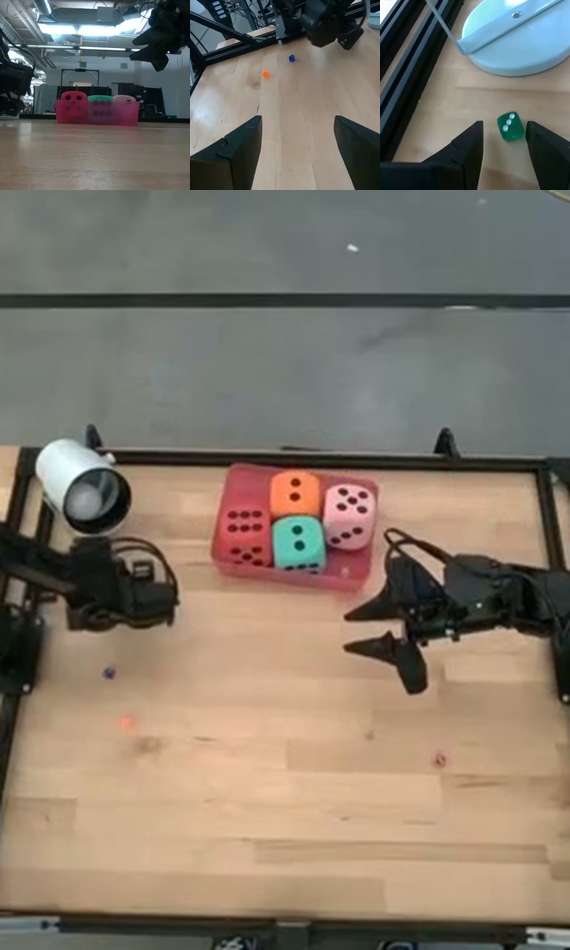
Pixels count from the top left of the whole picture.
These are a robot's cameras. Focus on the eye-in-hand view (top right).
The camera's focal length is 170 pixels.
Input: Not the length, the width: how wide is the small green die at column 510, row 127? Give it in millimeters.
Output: 15 millimeters wide.
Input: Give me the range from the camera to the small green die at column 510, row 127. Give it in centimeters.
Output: Maybe 11.0 centimeters.
